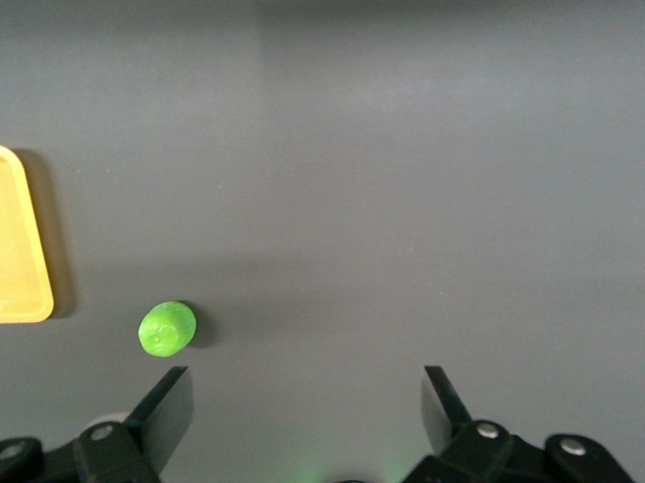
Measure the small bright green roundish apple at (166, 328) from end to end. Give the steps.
True span ≈ 7.4 cm
Opposite edges: (149, 311), (185, 347)
Apparent span = √((185 − 149)² + (347 − 311)²) = 51 px
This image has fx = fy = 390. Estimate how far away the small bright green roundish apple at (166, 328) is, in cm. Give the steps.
Distance = focal length × true span ÷ apparent span = 390 × 7.4 ÷ 51 = 56.6 cm
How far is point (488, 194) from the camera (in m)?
0.56
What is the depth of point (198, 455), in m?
0.68
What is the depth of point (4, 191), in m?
0.57
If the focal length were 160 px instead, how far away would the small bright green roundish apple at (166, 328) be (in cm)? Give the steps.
Distance = focal length × true span ÷ apparent span = 160 × 7.4 ÷ 51 = 23.2 cm
